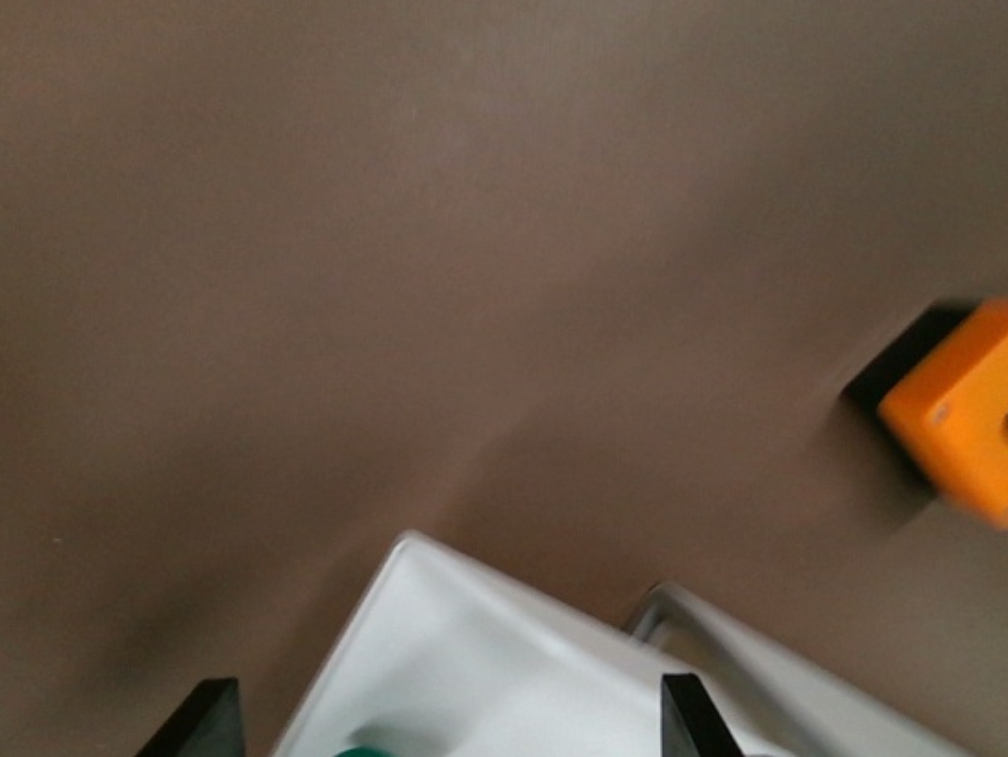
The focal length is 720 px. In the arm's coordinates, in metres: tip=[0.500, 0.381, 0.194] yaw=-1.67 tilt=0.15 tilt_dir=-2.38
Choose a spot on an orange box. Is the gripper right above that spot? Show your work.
Orange box: pixel (988, 413)
Spot straight below the gripper: (427, 467)
Error right in the picture ≈ 0.253 m
Error up in the picture ≈ 0.029 m
Picture right, in the arm's axes = (cos(yaw), sin(yaw)) = (cos(-1.67), sin(-1.67)) = (-0.099, -0.995)
Picture up, in the arm's axes = (-sin(yaw), cos(yaw)) = (0.995, -0.099)
Move = error right × picture right + error up × picture up = 0.253 × (-0.099, -0.995) + 0.029 × (0.995, -0.099) = (0.004, -0.255) m
Goal = tip + move = (0.500, 0.381) + (0.004, -0.255) = (0.504, 0.126) m
Distance to move = √(0.004² + (-0.255)²) = 0.255 m
Lined up (within 0.02 m)? 0.255 ≥ 0.02, so no
